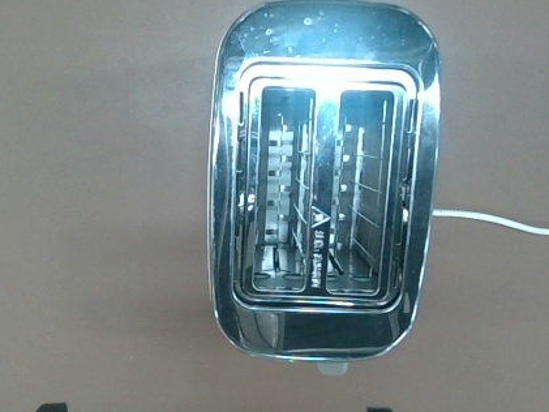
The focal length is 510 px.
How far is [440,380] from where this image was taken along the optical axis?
557 mm

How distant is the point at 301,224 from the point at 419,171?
8.9 cm

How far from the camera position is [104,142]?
20.36 inches

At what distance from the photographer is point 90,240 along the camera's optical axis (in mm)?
529

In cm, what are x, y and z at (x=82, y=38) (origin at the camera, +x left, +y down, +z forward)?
(19.2, -16.7, 50.5)

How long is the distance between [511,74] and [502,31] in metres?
0.04

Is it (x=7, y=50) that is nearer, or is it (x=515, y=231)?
(x=7, y=50)

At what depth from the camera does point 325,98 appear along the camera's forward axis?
1.112 feet

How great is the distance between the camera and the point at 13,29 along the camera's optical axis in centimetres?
50.2

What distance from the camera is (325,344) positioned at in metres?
0.36

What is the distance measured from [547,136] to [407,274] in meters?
0.28

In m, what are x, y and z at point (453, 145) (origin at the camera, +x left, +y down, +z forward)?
(-0.182, -0.061, 0.527)

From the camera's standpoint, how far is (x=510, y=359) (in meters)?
0.56

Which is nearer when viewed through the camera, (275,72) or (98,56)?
(275,72)

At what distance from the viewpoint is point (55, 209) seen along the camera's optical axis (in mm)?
523

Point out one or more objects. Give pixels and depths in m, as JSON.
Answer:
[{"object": "toaster", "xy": [324, 235], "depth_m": 0.349}]

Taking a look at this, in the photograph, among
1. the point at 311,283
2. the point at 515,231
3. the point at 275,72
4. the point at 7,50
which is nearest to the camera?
the point at 275,72

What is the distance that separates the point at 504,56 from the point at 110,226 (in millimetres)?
437
